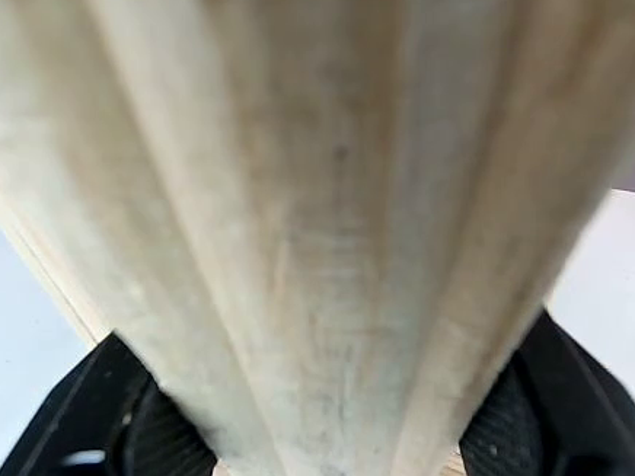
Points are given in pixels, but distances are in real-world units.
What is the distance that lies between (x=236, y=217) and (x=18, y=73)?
2.3 cm

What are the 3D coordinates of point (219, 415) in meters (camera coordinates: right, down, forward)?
(-0.014, 0.026, 0.065)

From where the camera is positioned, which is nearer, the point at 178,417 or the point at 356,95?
the point at 356,95

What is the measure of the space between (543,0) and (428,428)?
58 millimetres

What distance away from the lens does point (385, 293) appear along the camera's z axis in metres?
0.048

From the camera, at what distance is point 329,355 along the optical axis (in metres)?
0.054

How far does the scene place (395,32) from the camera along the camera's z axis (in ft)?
0.113

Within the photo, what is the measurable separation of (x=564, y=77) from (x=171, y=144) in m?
0.035

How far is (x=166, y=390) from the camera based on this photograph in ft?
0.205

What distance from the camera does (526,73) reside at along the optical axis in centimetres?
3.6

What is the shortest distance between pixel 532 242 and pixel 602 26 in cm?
2.0

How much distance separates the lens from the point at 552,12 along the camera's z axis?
0.113ft

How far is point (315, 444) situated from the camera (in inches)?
2.66

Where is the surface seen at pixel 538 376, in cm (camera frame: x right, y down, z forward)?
(2.9, 1.8, 5.7)

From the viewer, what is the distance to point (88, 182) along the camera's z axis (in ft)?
0.143

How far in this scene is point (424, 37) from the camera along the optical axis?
3.5 cm

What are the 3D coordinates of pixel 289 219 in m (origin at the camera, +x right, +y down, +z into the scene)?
(-0.003, -0.002, 0.042)

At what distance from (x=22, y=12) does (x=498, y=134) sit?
0.042m

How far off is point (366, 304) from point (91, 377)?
42 millimetres

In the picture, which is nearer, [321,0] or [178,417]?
[321,0]

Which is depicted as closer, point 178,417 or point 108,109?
point 108,109
